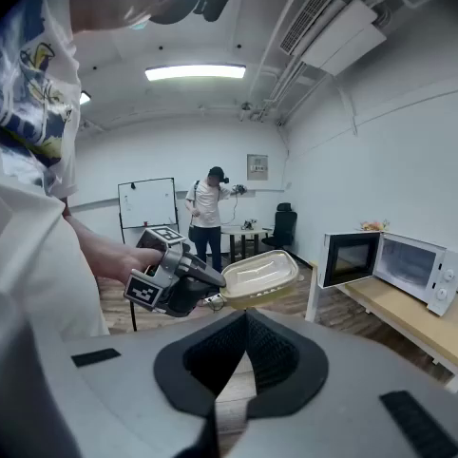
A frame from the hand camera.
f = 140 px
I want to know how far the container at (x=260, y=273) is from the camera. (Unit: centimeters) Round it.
around 32 centimeters

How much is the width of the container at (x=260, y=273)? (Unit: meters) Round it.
around 0.17 meters

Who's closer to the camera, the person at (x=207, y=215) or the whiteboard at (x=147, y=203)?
the person

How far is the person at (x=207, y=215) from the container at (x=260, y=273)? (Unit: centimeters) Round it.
around 162 centimeters

